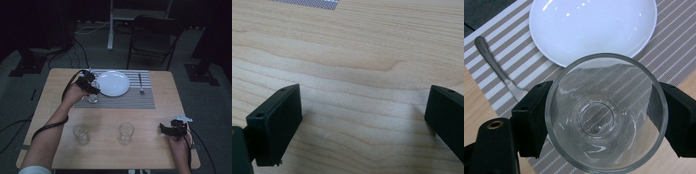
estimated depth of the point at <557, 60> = 9.4 inches
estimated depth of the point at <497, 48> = 10.8 inches
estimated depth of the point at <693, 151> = 2.9 inches
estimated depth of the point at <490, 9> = 49.7 inches
